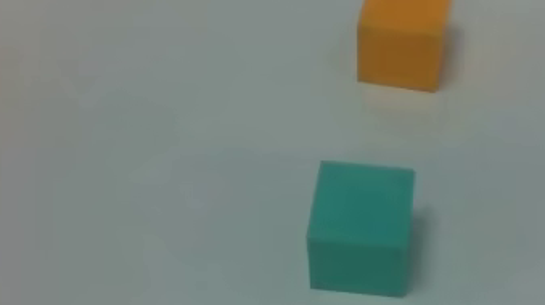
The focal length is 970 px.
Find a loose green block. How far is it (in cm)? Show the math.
Position in the image: (360, 230)
Edge pixels: (355, 293), (368, 165)
Size in pixels = sqrt((368 - 355)^2 + (293 - 165)^2) = 129 px
True size ≈ 5.4 cm
Depth = focal length * true size / size in pixels = 970 * 5.4 / 129 = 40.6 cm
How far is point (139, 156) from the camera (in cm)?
46.3
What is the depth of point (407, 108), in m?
0.476
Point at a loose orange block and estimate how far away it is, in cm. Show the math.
Position in the image: (405, 28)
Edge pixels: (359, 25), (445, 35)
Size in pixels = sqrt((445 - 359)^2 + (35 - 25)^2) = 87 px
True size ≈ 4.1 cm
Depth = focal length * true size / size in pixels = 970 * 4.1 / 87 = 45.7 cm
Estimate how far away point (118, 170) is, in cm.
45.8
